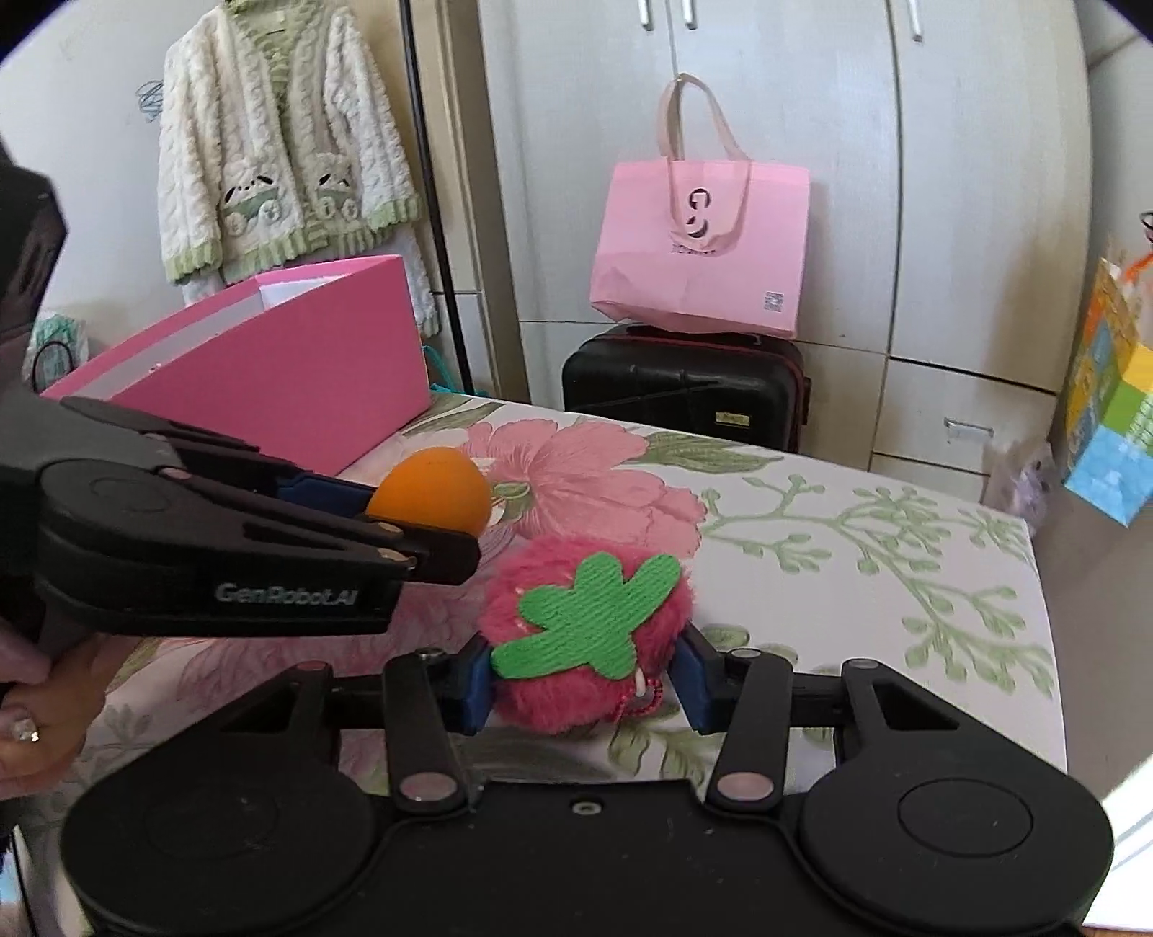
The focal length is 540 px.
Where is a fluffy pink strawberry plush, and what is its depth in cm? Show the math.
Pixel: (614, 619)
Edges: (482, 614), (669, 659)
Apparent size = √((669 − 482)² + (659 − 614)²) = 192 px
Actual size ≈ 4.7 cm
Distance from the camera = focal length × actual size / apparent size = 540 × 4.7 / 192 = 13.2 cm
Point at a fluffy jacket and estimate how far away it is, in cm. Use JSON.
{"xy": [282, 157], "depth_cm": 74.4}
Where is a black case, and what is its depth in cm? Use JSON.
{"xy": [742, 388], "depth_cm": 69.0}
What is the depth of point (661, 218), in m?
0.706
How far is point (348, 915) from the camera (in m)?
0.035
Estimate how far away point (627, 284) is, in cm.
74.7
